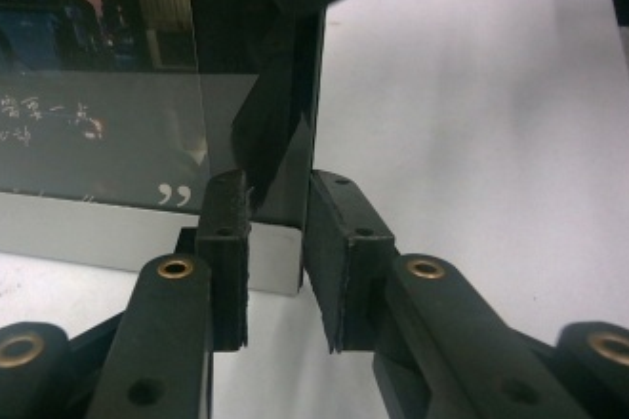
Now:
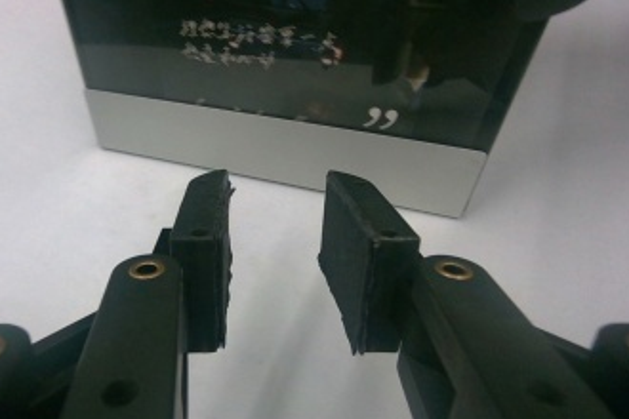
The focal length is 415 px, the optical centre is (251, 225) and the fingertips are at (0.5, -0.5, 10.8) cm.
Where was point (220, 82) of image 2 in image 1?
out of view
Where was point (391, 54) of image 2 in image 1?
[157, 124]
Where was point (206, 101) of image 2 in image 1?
out of view
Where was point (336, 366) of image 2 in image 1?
out of view
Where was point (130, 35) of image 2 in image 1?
out of view
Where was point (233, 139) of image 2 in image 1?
[26, 223]
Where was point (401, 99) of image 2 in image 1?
[188, 174]
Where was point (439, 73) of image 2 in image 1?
[219, 139]
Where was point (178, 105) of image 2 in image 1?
out of view
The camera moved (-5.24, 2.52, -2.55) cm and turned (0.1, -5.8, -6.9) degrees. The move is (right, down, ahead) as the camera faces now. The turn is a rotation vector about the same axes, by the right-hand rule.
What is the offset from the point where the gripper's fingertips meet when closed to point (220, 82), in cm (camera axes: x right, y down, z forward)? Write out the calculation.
In image 1: out of view, so can't triangulate
Estimated depth ≈ 15.2 cm
Right of the camera = (x − centre x) × depth ÷ focal length = (220 − 251) × 15.2 ÷ 415 = -1.1 cm
Down from the camera = (y − centre y) × depth ÷ focal length = (82 − 225) × 15.2 ÷ 415 = -5.2 cm
From the fingertips = (right, down, depth) − fingertips = (-1.1, -5.2, 15.2) − (0.5, -0.5, 10.8) = (-1.6, -4.7, 4.4) cm
Is that point where the fingertips would close? no
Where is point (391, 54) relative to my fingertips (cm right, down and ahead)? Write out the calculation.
In image 1: (157, 124)
Lens distortion: small
With the camera's turn undone = (157, 124) rotated by (-0.1, 5.8, 6.9) degrees = (213, 118)
Shift in x = 213 − 391 = -178 px
Pixels from centre = 213 − 251 = -38 px
Depth = (focal length × move right − pixels from centre × move ahead) ÷ shift = (415 × (-5.24) − (-38) × (-2.55)) ÷ (-178) = (-2174.6 − 96.9) ÷ (-178) = -2271.5 ÷ (-178) = 12.8 cm
Right of the camera = (x − centre x) × depth ÷ focal length = (391 − 251) × 12.8 ÷ 415 = 4.3 cm
Down from the camera = (y − centre y) × depth ÷ focal length = (54 − 225) × 12.8 ÷ 415 = -5.3 cm
From the fingertips = (right, down, depth) − fingertips = (4.3, -5.3, 12.8) − (0.5, -0.5, 10.8) = (3.8, -4.8, 2.0) cm
Is that point where the fingertips would close? no
